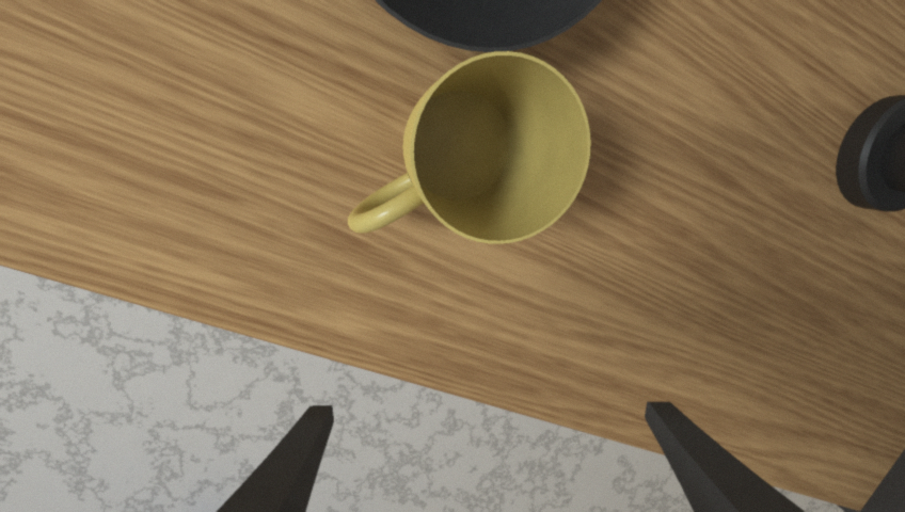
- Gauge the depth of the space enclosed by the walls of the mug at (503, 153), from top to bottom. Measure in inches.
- 3.9in.
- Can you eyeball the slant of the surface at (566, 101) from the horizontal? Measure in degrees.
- 90 deg.
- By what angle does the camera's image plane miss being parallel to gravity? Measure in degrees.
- 71 deg.
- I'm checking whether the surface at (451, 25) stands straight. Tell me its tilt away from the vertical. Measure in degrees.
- 38 deg.
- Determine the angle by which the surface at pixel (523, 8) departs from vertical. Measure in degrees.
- 38 deg.
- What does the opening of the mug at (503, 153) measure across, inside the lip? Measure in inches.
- 3.1in.
